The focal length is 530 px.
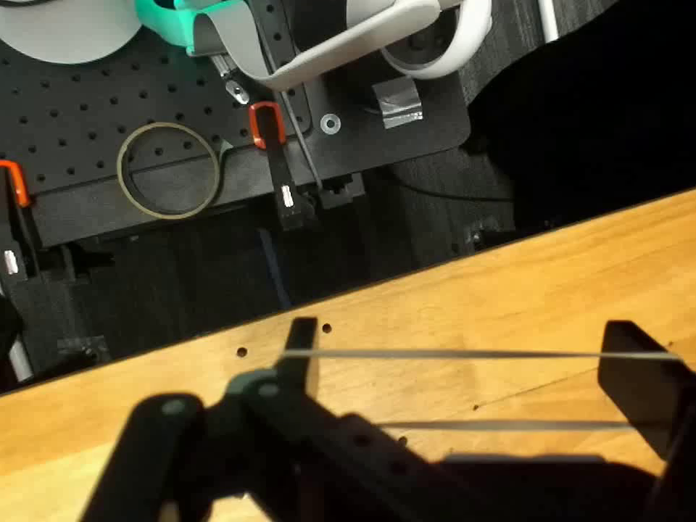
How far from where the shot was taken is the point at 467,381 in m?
0.504

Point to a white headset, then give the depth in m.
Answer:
(359, 43), 0.341 m

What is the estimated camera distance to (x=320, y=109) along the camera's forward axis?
48.1 centimetres

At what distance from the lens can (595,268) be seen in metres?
0.511

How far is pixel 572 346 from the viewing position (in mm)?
511

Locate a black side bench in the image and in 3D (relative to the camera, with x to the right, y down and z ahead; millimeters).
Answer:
(77, 159), at (-229, -86, 456)

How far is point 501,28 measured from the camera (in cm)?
136.7

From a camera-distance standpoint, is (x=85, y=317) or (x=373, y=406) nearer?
(x=373, y=406)

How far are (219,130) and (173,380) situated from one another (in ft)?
0.731

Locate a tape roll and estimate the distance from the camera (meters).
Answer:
[170,213], 0.468 meters

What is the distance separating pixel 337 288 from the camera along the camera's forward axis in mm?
1338

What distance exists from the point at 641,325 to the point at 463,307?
18.4 cm

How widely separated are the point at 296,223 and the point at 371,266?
0.882 m

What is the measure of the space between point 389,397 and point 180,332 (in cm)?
92.2

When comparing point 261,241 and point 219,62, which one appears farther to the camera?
point 261,241

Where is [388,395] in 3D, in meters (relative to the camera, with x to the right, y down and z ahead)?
(0.038, 0.126, 0.498)

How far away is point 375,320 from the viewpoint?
49.0 cm

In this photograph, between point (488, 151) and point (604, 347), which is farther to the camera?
point (488, 151)

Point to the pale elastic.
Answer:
(453, 354)

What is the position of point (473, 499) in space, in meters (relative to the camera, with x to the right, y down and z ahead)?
(0.018, 0.033, 0.074)

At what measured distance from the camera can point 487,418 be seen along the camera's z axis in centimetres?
50.9
